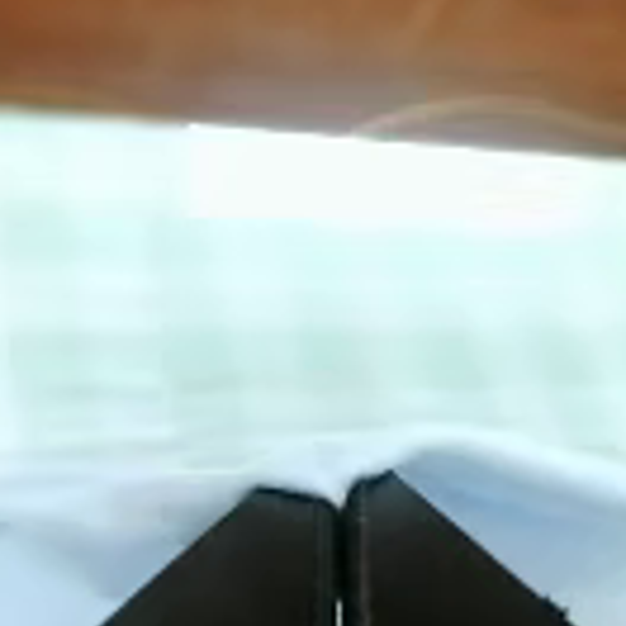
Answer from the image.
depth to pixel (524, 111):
750 mm
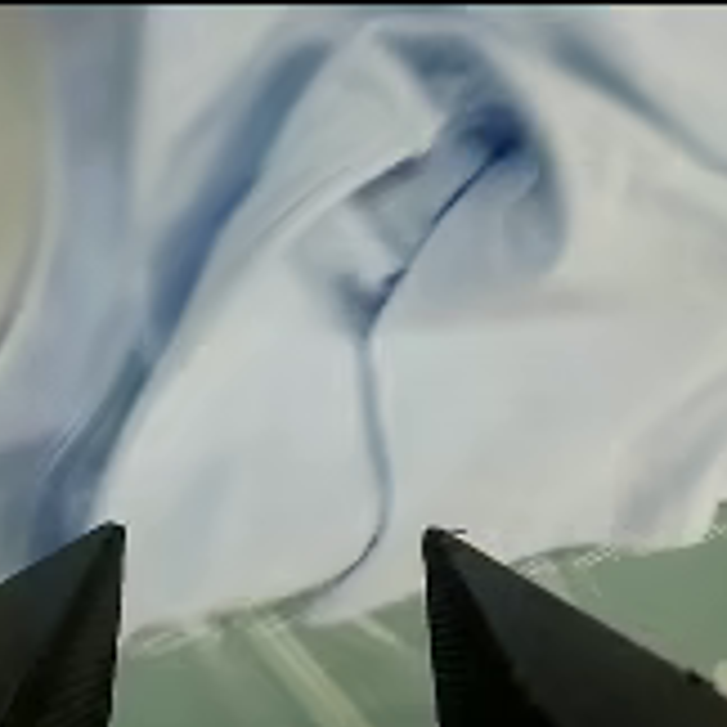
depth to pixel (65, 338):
220 mm
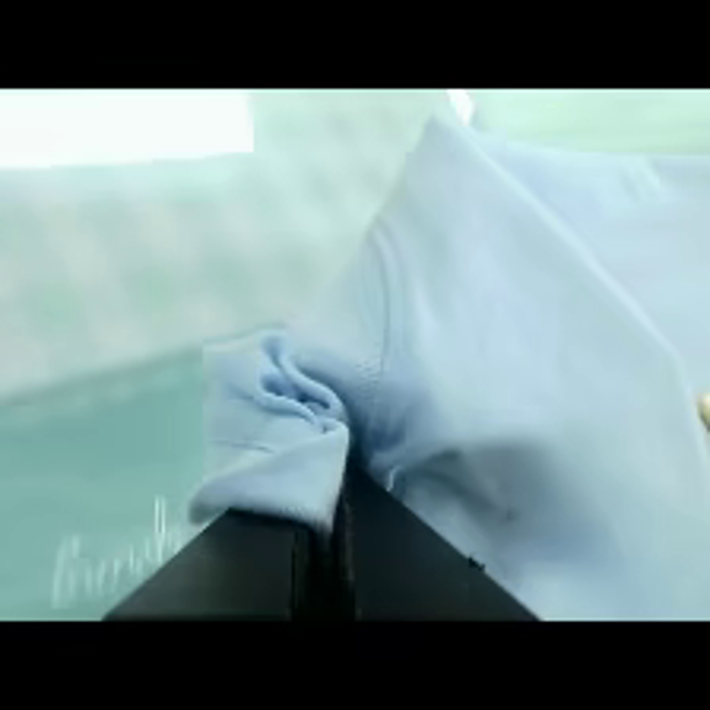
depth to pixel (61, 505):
474 mm
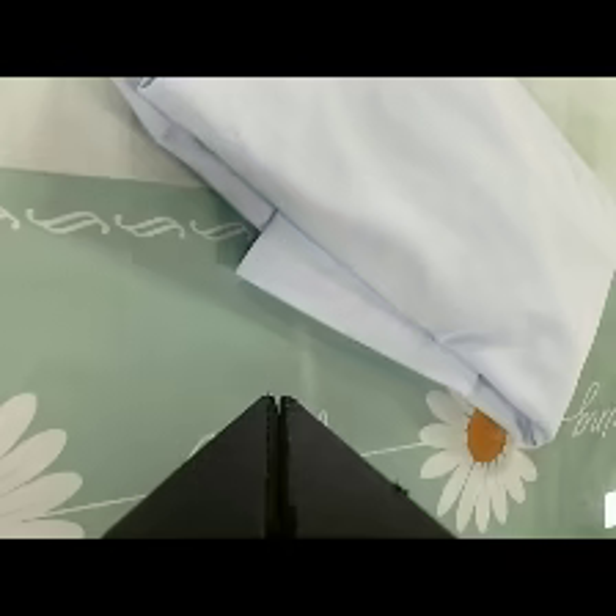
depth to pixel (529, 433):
409 mm
